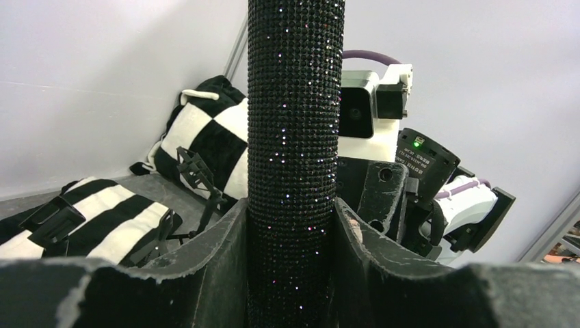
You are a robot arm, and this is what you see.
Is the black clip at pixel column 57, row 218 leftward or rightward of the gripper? left
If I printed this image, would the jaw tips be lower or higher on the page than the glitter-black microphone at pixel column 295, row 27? lower
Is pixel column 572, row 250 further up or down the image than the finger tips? down
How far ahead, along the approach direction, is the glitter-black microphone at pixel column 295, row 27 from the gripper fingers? 0.022m
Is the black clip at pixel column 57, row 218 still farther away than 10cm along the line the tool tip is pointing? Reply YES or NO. NO
